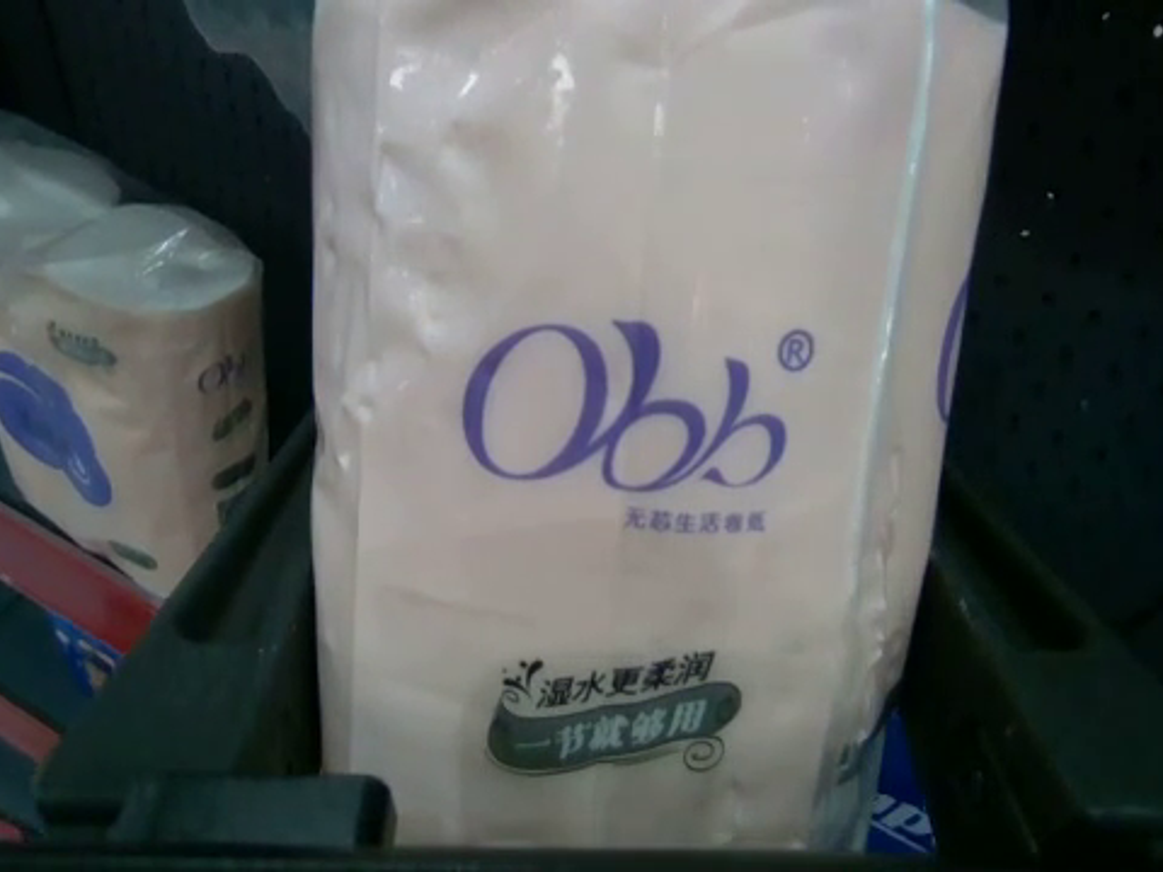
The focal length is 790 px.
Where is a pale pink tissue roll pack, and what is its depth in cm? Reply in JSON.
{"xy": [648, 190], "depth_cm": 6.6}
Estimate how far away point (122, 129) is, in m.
0.656
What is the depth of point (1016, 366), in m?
0.450
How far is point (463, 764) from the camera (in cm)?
8.0
